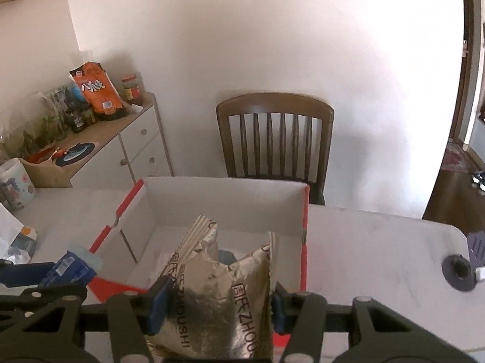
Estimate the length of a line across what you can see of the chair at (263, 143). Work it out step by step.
Actual size ≈ 43.1 cm
Opposite edges: (220, 138), (330, 151)
Size in pixels = √((330 - 220)² + (151 - 138)²) = 111 px
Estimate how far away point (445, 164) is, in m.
1.761
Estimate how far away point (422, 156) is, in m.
0.932
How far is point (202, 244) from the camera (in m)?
0.135
